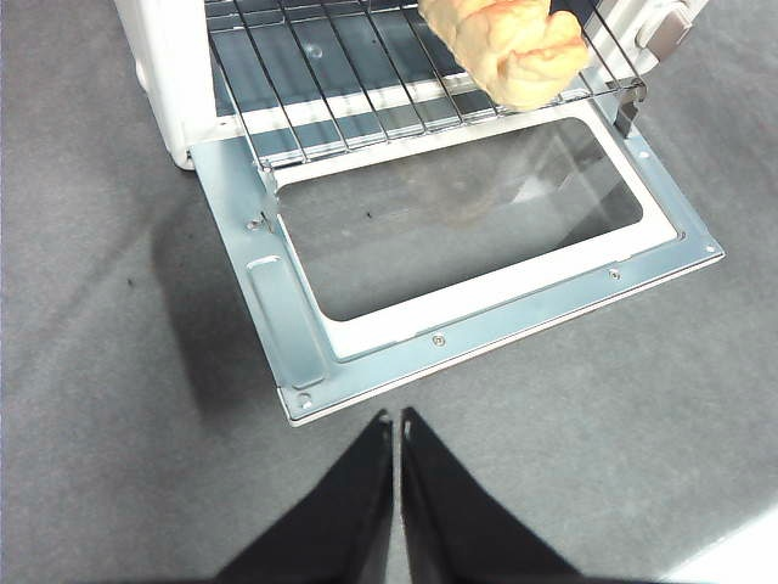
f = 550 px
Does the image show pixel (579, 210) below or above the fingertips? In the image, pixel (579, 210) is above the fingertips.
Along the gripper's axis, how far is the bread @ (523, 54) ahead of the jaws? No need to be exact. The bread @ (523, 54): 20cm.
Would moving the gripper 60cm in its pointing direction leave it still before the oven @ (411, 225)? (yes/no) no
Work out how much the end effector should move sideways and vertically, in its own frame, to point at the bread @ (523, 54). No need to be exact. It's 7cm to the right and 9cm up in the gripper's frame.
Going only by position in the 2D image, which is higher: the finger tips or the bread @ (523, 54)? The bread @ (523, 54) is higher in the 2D image.
